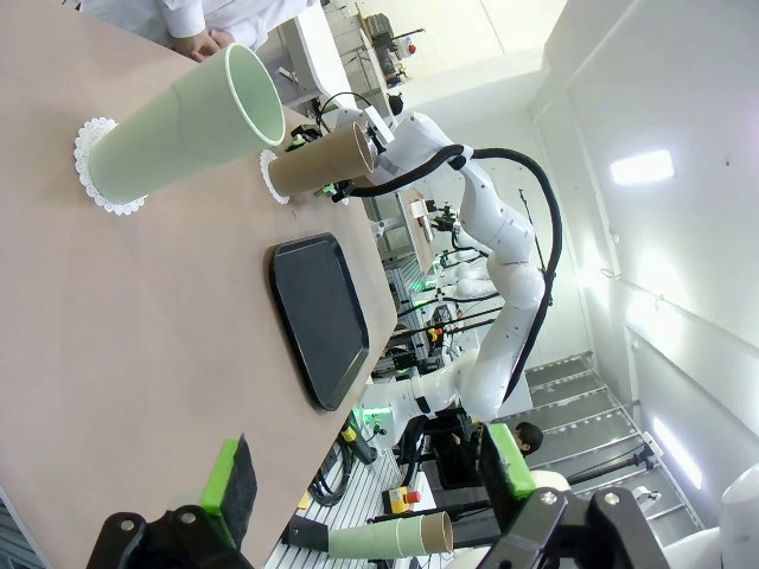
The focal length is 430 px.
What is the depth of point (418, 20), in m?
4.234
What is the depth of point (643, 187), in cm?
288.2
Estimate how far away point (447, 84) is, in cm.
426.3
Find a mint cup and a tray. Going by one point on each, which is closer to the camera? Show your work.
Mint cup: at (191, 123), depth ≈ 26.5 cm
Tray: at (319, 314), depth ≈ 75.4 cm
Comparison: 26.5 < 75.4
Closer: mint cup
